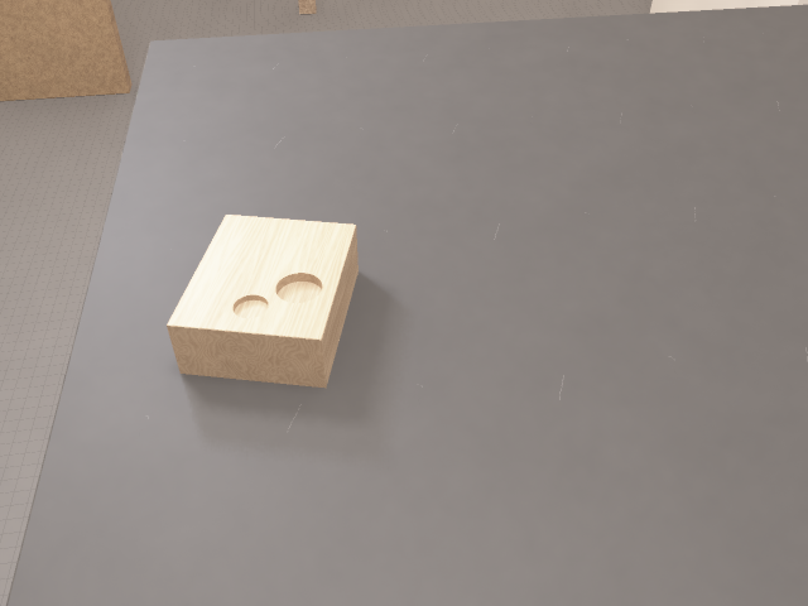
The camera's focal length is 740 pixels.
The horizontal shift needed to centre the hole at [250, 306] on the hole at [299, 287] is 39 mm.
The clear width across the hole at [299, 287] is 35 mm.
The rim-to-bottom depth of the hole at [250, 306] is 5 mm.
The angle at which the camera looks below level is 42 degrees.
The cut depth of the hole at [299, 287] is 8 mm.
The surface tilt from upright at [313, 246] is 90 degrees.
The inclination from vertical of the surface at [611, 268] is 90 degrees.
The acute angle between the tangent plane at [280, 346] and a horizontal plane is 90 degrees.
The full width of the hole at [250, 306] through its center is 26 mm.
